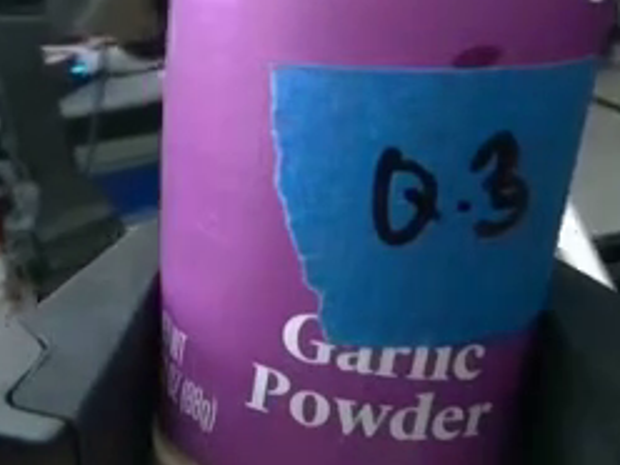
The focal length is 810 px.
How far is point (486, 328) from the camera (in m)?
0.073
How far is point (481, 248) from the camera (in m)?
0.071
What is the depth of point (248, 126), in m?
0.071
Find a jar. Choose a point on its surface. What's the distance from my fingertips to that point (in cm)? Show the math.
Where the fingertips would meet: at (319, 269), depth ≈ 11.0 cm
Jar: at (401, 146), depth ≈ 6.8 cm
Ahead = object depth - fingertip depth = 6.8 - 11.0 = -4.2 cm
Right of the fingertips ≈ 0.3 cm
Down from the fingertips ≈ -1.7 cm
Straight-line distance = √(ahead² + right² + down²) = √((-4.2)² + 0.3² + (-1.7)²) = 4.5 cm
